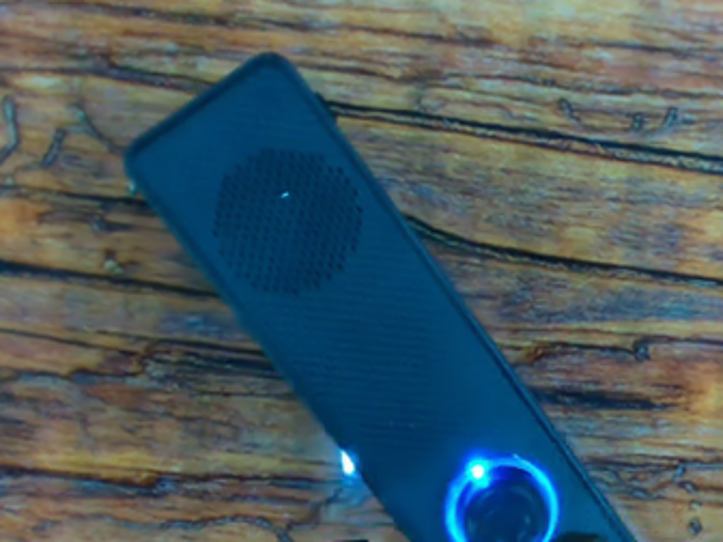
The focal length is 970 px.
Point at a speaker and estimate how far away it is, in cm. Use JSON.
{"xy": [250, 173], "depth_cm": 29.0}
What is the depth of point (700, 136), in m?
0.355
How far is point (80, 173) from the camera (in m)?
0.343
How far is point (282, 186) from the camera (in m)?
0.292
